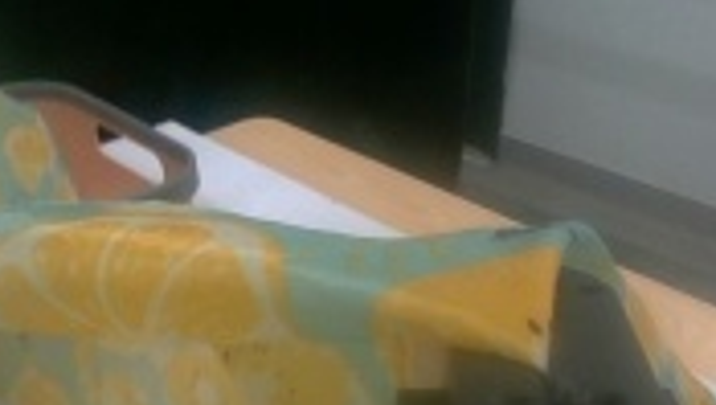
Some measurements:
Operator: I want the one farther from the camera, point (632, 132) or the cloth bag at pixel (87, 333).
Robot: point (632, 132)
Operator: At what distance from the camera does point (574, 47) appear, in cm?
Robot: 191.4
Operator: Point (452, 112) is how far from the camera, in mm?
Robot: 1691
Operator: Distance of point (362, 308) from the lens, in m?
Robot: 0.107
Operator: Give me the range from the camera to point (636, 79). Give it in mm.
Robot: 1841
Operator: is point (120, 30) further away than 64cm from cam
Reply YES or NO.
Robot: YES
